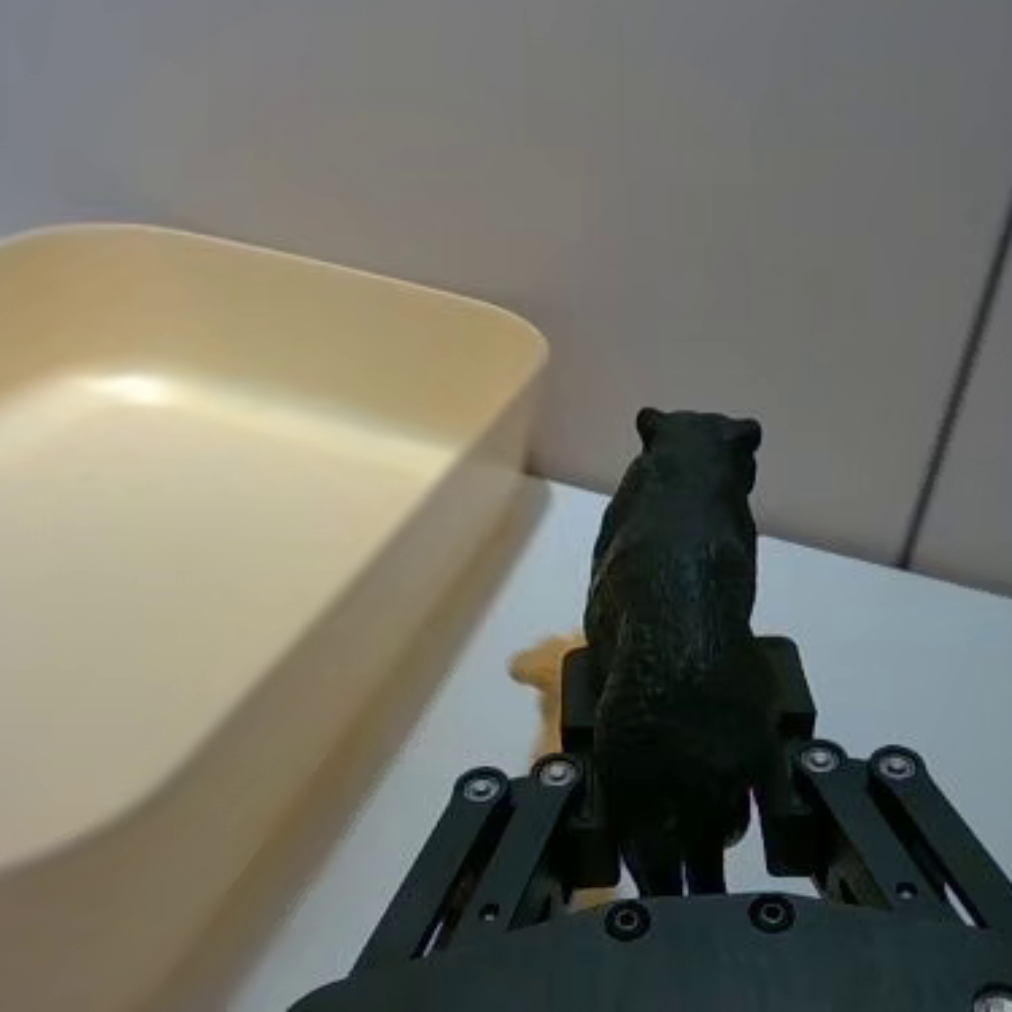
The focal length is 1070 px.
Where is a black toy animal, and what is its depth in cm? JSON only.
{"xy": [686, 681], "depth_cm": 14.8}
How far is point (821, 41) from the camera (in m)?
0.402
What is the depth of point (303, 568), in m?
0.425
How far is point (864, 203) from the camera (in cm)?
42.6
